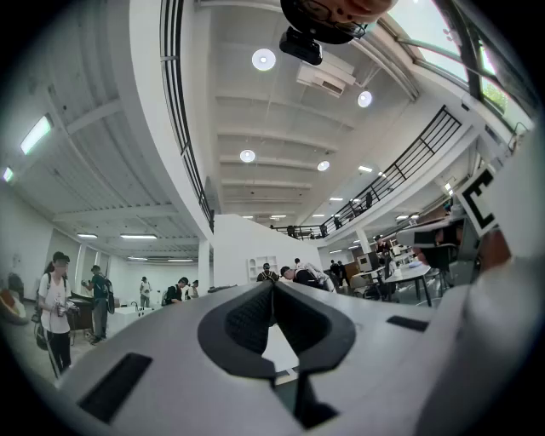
In this image, the depth of point x=298, y=203 is roughly 1017 centimeters.
As for point x=333, y=118 and point x=182, y=255, the farther away is point x=182, y=255.
The estimated depth of point x=335, y=128 from the camera is 491 centimeters.
Point x=259, y=233 is at a depth of 496 centimeters.
In camera coordinates, point x=174, y=175 has a depth of 148 centimeters.
The distance between the lens and point x=213, y=191 is 564 centimeters.
